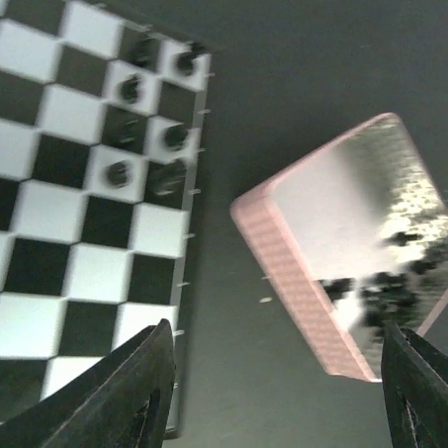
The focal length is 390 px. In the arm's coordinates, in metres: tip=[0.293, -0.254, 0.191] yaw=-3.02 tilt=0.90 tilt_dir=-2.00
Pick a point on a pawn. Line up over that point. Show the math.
Pawn: pixel (184, 64)
Where the gripper would land: (128, 333)
Gap right in the image ≈ 0.017 m
Gap up in the image ≈ 0.185 m
Image right, in the arm's axes = (cos(yaw), sin(yaw)) = (cos(-3.02), sin(-3.02)) = (-0.993, -0.121)
Image up, in the arm's axes = (-sin(yaw), cos(yaw)) = (0.121, -0.993)
Move = gap right × image right + gap up × image up = 0.017 × (-0.993, -0.121) + 0.185 × (0.121, -0.993) = (0.006, -0.186) m
New position = tip + move = (0.293, -0.254) + (0.006, -0.186) = (0.299, -0.440) m
Distance to move = √(0.006² + (-0.186)²) = 0.186 m
Lined up to begin with (within 0.02 m)? 0.186 ≥ 0.02, so no
